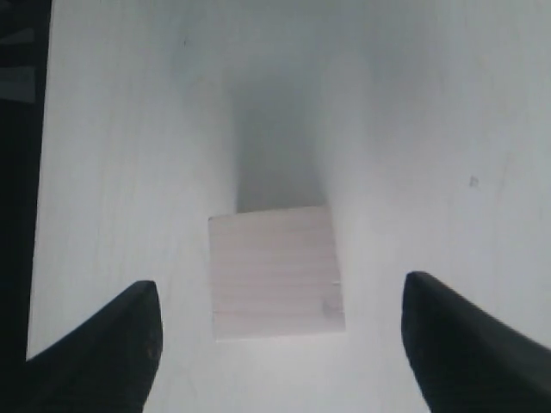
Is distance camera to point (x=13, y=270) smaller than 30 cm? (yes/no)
Yes
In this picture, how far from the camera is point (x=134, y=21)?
20.2 cm
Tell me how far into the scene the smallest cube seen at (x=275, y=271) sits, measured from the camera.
13.0 cm
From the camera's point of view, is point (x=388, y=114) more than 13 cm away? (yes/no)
Yes
